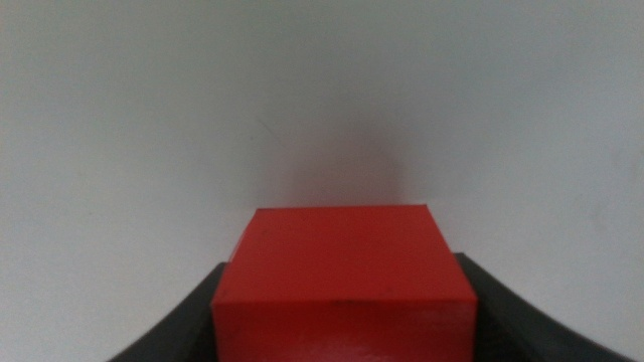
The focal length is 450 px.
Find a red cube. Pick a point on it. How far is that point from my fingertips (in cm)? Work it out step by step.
Where the fingertips would meet: at (341, 292), depth ≈ 11.9 cm
Red cube: at (345, 290), depth ≈ 9.3 cm
Ahead = object depth - fingertip depth = 9.3 - 11.9 = -2.6 cm
Right of the fingertips ≈ 0.0 cm
Down from the fingertips ≈ -0.7 cm
Total distance = sqrt(ahead^2 + right^2 + down^2) = sqrt((-2.6)^2 + 0.0^2 + (-0.7)^2) = 2.7 cm
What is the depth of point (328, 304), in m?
0.09
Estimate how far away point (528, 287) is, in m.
0.15
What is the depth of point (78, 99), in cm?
12.9
